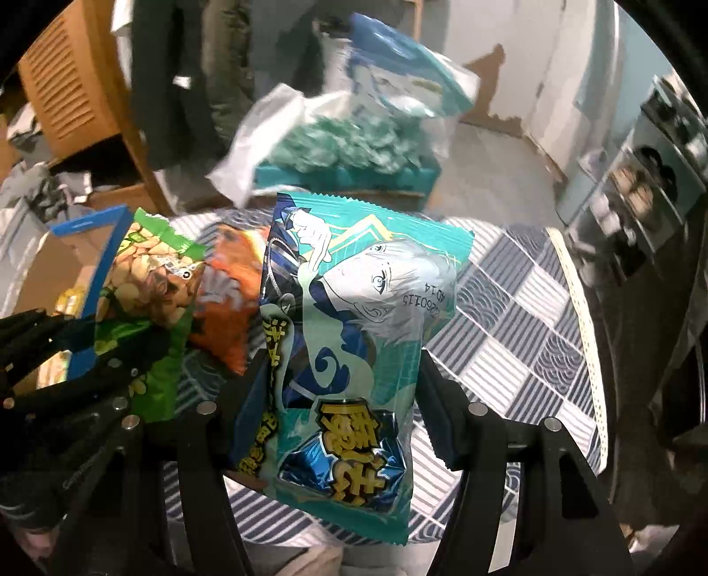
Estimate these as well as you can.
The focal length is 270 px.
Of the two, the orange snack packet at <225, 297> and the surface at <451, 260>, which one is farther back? orange snack packet at <225, 297>
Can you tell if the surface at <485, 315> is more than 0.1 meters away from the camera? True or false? True
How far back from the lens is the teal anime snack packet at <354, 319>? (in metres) 0.105
